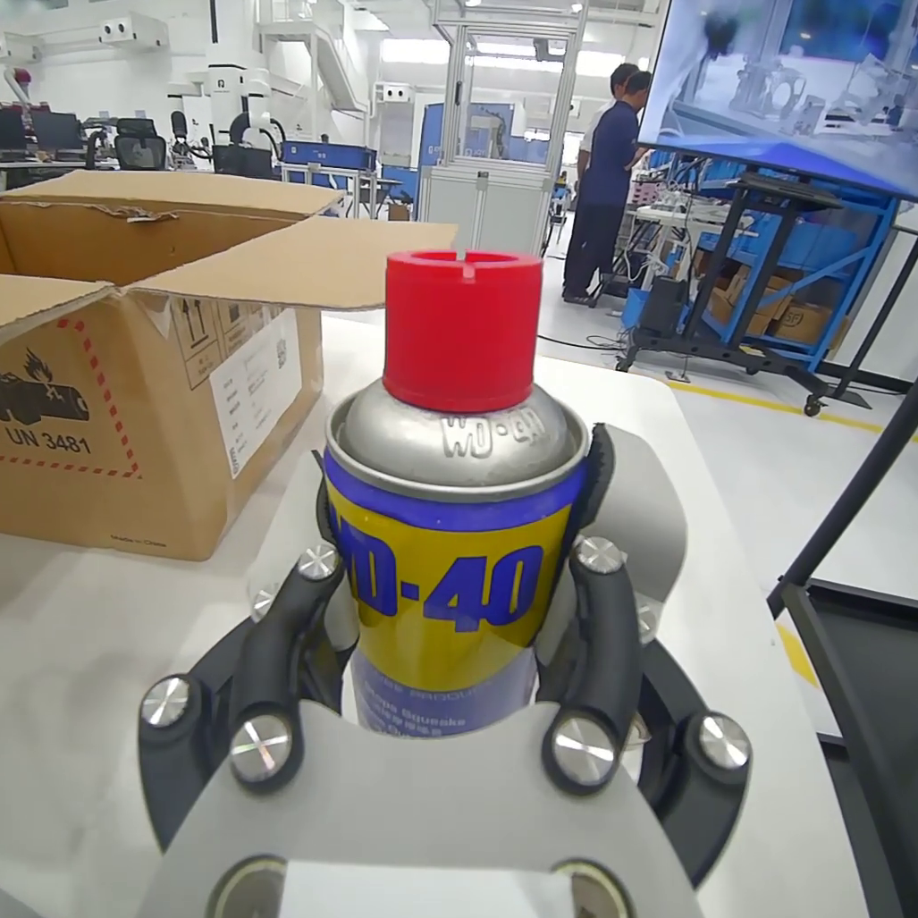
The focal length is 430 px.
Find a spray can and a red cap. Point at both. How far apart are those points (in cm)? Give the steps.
Spray can: at (453, 470), depth: about 8.3 cm
Red cap: at (461, 319), depth: about 8.1 cm
Difference across the image: about 2.9 cm
Depth difference = 8.3 - 8.1 = 0.2 cm
Total distance = sqrt(difference across the image^2 + depth difference^2) = sqrt(2.9^2 + 0.2^2) = 2.9 cm
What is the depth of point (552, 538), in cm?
9.4
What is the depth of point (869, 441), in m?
1.924
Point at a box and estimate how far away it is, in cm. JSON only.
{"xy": [104, 352], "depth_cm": 17.5}
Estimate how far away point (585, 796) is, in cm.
5.2
